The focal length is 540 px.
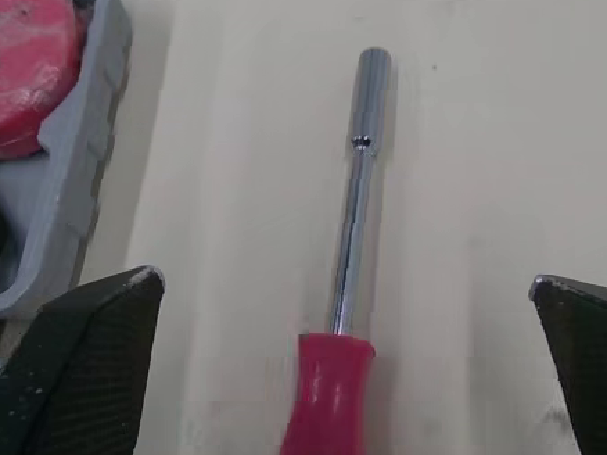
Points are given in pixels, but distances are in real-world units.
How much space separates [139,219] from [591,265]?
12.6cm

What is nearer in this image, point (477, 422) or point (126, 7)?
point (477, 422)

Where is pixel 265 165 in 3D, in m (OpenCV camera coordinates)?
(-0.011, -0.018, 0.163)

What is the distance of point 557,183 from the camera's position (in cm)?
14.6

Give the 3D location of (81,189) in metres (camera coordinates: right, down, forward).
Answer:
(-0.063, -0.011, 0.154)

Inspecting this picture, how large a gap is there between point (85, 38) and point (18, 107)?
0.030 m

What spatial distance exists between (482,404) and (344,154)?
78mm

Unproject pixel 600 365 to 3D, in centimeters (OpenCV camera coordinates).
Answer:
(4.5, 2.1, 7.9)

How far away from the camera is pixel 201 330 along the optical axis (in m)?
0.147

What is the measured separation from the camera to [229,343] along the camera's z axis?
0.475 ft

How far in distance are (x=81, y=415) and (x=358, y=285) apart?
8.9 cm

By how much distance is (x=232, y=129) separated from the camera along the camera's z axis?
17.0cm

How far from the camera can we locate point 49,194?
145mm

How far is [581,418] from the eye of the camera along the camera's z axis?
8.5cm

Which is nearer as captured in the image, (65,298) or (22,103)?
(65,298)

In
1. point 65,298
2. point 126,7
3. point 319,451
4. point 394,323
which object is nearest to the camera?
point 65,298

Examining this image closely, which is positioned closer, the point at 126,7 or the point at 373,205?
the point at 373,205

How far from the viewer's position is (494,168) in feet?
0.496

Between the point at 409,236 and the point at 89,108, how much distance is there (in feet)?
0.323

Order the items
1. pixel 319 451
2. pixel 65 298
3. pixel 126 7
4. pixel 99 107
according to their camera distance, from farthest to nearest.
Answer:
1. pixel 126 7
2. pixel 99 107
3. pixel 319 451
4. pixel 65 298

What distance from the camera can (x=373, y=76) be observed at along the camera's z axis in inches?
6.40

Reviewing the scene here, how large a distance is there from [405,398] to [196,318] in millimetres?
60

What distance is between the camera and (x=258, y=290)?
0.149 metres
